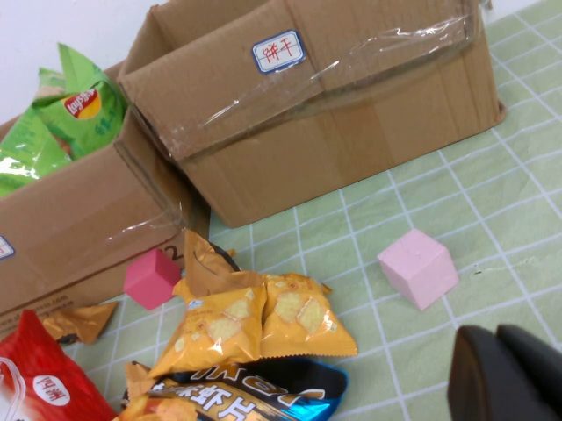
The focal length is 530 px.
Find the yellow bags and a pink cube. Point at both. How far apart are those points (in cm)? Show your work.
Yellow bags: pixel (259, 320), depth: about 36.6 cm
Pink cube: pixel (418, 266), depth: about 36.5 cm
Offset in the image plane: about 11.5 cm
Depth offset = 36.6 - 36.5 = 0.1 cm
Distance = sqrt(offset in the image plane^2 + depth offset^2) = sqrt(11.5^2 + 0.1^2) = 11.5 cm
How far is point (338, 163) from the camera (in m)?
0.504
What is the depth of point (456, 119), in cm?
48.3
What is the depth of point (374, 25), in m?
0.415
